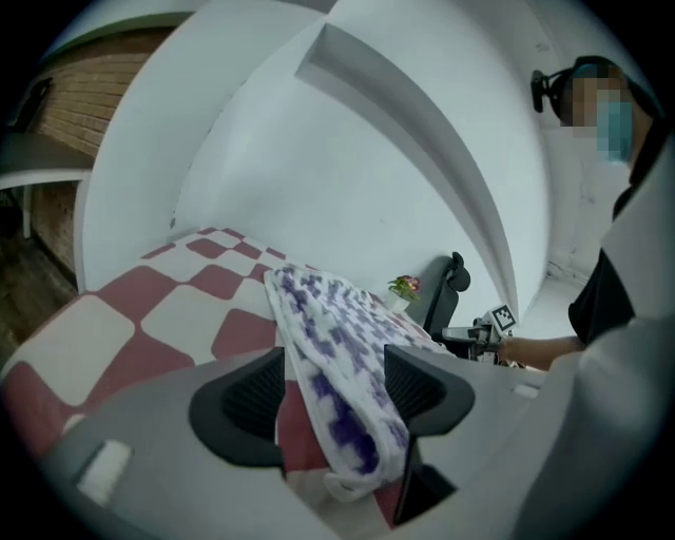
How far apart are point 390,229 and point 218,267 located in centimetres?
62.3

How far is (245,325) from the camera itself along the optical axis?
175mm

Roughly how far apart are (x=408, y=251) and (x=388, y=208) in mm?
237

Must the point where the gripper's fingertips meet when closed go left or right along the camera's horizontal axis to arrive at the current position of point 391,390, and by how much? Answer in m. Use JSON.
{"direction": "right", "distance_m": 0.033}

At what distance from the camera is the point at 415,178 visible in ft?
1.952

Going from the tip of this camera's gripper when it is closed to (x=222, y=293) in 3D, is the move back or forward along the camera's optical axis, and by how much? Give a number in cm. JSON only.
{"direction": "forward", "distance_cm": 8.7}

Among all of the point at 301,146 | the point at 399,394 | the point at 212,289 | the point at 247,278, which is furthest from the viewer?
the point at 301,146

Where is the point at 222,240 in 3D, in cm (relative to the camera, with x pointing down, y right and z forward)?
(-6.8, -28.1, 33.8)

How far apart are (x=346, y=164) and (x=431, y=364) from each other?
611mm

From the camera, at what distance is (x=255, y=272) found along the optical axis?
1.006 ft

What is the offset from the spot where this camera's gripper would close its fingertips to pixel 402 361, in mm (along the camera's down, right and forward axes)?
(6, 34, -21)

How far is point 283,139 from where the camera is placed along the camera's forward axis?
1.392ft

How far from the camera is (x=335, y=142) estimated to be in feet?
1.547

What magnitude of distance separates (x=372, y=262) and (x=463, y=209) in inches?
25.52

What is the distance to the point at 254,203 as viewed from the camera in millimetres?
472

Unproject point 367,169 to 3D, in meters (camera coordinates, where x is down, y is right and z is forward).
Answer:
(-0.375, 0.117, 0.534)

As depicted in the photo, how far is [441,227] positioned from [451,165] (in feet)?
1.028

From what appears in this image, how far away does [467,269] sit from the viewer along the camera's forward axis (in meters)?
0.936

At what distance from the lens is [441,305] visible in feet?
2.322

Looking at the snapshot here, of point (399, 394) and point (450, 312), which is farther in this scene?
point (450, 312)

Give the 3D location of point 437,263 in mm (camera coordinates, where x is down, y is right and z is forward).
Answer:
(-32, 569, 809)

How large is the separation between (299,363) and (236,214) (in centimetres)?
50.8

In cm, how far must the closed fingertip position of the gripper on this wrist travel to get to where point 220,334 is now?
13.7

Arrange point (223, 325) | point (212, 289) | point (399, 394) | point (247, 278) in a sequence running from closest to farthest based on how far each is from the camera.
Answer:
point (399, 394), point (223, 325), point (212, 289), point (247, 278)

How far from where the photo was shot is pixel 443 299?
0.716 metres

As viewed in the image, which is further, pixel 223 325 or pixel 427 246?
pixel 427 246

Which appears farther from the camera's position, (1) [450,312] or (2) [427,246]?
(1) [450,312]
